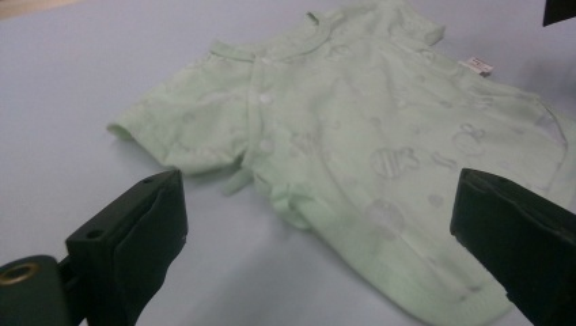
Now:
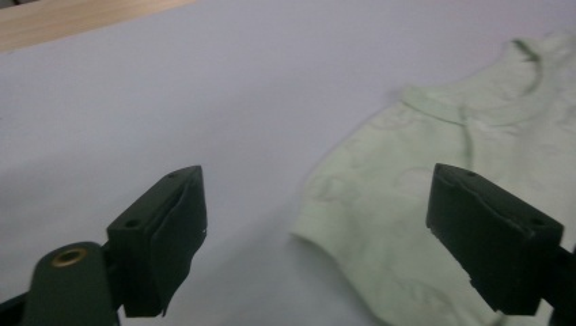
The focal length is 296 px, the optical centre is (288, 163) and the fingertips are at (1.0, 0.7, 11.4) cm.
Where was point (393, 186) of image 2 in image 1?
[196, 101]
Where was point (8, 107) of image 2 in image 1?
out of view
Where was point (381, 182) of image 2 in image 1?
[186, 99]
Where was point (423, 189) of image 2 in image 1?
[216, 99]
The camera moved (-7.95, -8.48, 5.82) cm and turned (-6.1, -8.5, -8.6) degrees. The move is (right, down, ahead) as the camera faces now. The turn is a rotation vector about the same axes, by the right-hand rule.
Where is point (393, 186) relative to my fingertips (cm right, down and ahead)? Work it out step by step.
In image 1: (196, 101)
Lens distortion: small
Without the rotation = (196, 101) rotated by (6.1, 8.5, 8.6) degrees = (253, 60)
Parallax in x = 253 − 393 = -140 px
Pixels from centre = 253 − 288 = -35 px
Depth = (focal length × move right − pixels from centre × move ahead) / parallax = (296 × (-7.95) − (-35) × 5.82) / (-140) = (-2353.2 − (-203.7)) / (-140) = -2149.5 / (-140) = 15.4 cm
Right of the camera = (x − centre x) × depth / focal length = (393 − 288) × 15.4 / 296 = 5.5 cm
Down from the camera = (y − centre y) × depth / focal length = (186 − 163) × 15.4 / 296 = 1.2 cm
From the fingertips = (right, down, depth) − fingertips = (5.5, 1.2, 15.4) − (1.0, 0.7, 11.4) = (4.5, 0.5, 4.0) cm
Between the fingers? no
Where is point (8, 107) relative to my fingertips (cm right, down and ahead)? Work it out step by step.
In image 1: out of view, so can't triangulate
Estimated depth ≈ 16.5 cm
Right of the camera ≈ -15.8 cm
Down from the camera ≈ -3.1 cm
From the fingertips = (right, down, depth) − fingertips = (-15.8, -3.1, 16.5) − (1.0, 0.7, 11.4) = (-16.8, -3.8, 5.1) cm
Between the fingers? no
